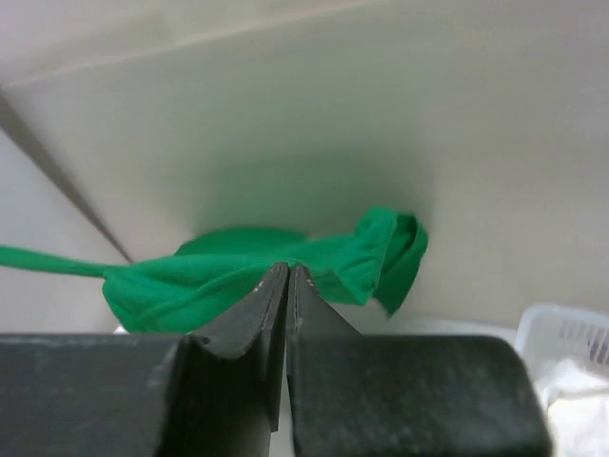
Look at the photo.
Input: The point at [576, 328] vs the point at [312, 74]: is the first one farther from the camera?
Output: yes
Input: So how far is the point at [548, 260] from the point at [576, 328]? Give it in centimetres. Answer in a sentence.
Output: It comes to 12 cm.
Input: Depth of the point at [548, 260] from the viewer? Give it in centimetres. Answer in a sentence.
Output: It's about 51 cm away.
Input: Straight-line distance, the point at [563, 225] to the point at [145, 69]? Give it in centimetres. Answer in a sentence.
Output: I'd say 59 cm.
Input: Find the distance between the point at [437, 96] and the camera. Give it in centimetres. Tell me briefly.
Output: Around 41 cm.
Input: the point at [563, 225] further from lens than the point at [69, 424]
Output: yes
